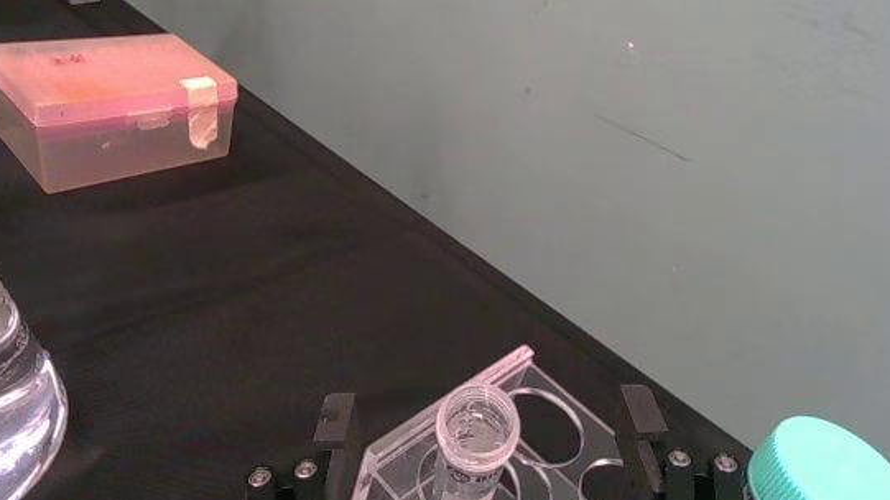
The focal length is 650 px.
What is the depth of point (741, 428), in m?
0.720
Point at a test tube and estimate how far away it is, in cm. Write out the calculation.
Position in the image: (479, 421)
Opposite edges: (437, 460), (504, 465)
Span in the image = sqrt((504 - 437)^2 + (465 - 460)^2) = 67 px
True span: about 1.5 cm
Distance = focal length * true span / span in the image = 650 * 1.5 / 67 = 14.6 cm
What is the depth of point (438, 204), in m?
0.914
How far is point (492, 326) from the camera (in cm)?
35.3
